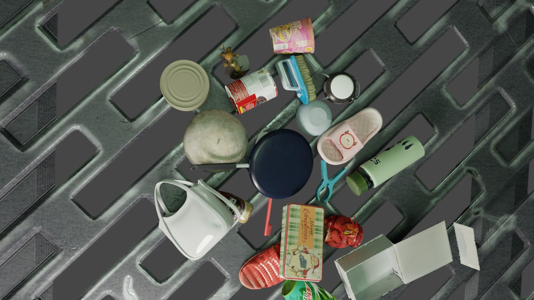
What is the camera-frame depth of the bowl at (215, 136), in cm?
102.4
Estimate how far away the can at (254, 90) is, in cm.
102.9
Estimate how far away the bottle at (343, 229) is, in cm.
108.4
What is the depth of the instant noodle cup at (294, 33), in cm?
104.2
